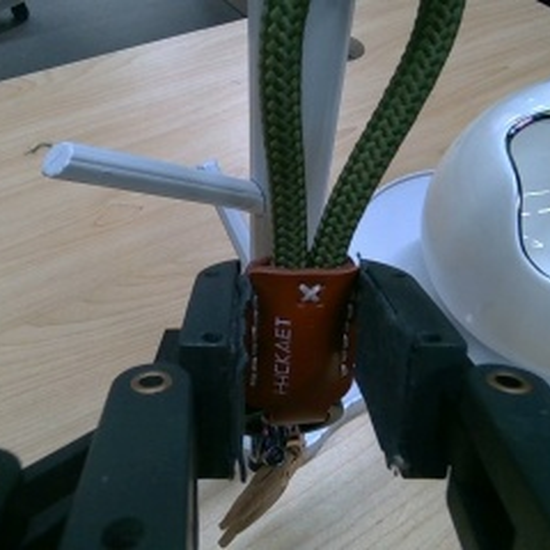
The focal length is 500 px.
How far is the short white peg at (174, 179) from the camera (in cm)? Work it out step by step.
Physical span ~ 4.0 cm
Edge pixels: (45, 157), (262, 194)
Span in pixels = sqrt((262 - 45)**2 + (194 - 157)**2) = 220 px
Distance from the camera = focal length * physical span / span in pixels = 500 * 4.0 / 220 = 9.1 cm
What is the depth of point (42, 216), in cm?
30.6
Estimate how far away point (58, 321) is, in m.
0.260
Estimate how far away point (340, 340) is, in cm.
9.9
